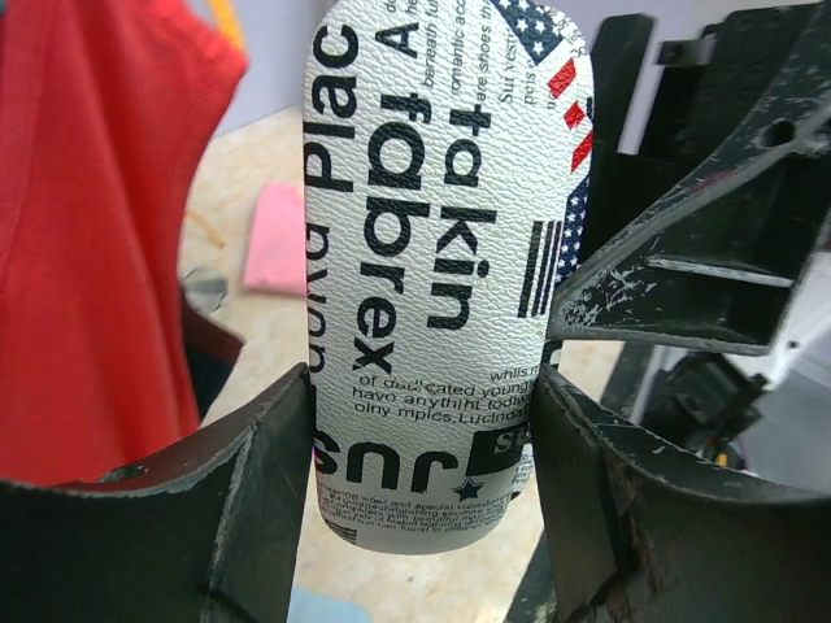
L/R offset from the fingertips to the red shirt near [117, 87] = left: 3.7 inches
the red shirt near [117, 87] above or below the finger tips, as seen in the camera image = above
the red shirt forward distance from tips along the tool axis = 2.7 inches
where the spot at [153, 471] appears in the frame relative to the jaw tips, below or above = below
